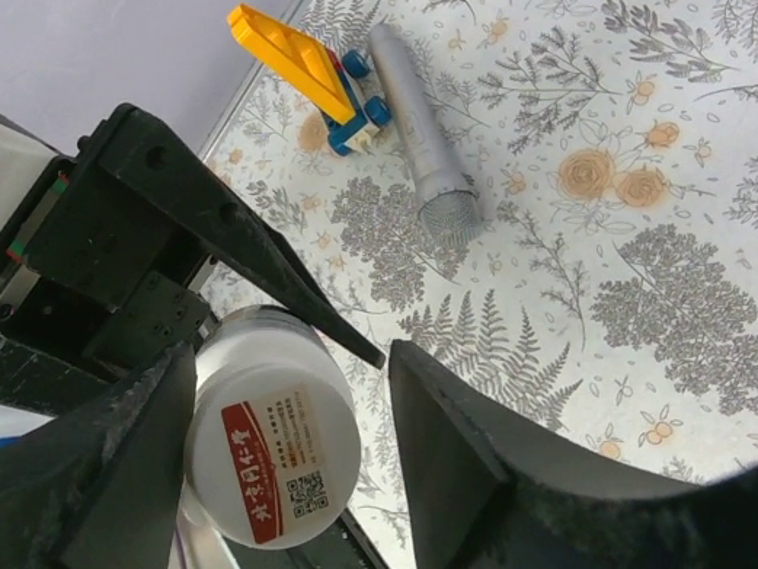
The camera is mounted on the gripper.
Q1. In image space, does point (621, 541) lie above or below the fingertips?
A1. below

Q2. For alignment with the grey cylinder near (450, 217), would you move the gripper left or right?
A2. right

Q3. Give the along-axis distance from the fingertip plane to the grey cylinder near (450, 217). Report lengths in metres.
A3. 0.265 metres

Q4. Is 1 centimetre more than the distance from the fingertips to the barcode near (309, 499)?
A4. no

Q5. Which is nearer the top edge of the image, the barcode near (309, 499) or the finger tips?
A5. the finger tips

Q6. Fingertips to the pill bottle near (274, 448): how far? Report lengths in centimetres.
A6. 2.3 centimetres

